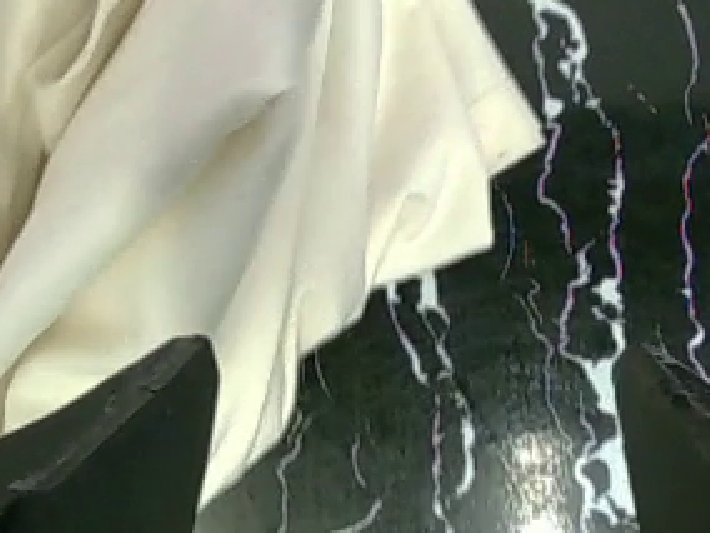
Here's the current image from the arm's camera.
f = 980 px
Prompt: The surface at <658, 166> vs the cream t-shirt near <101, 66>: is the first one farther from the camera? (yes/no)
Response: yes

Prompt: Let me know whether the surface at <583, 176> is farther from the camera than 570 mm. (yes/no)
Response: no

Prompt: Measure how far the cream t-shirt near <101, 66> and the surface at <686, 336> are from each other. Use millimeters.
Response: 221 mm

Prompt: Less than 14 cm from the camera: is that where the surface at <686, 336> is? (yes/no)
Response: no

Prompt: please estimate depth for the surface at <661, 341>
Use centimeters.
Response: 34 cm

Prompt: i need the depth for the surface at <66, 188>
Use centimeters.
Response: 22 cm

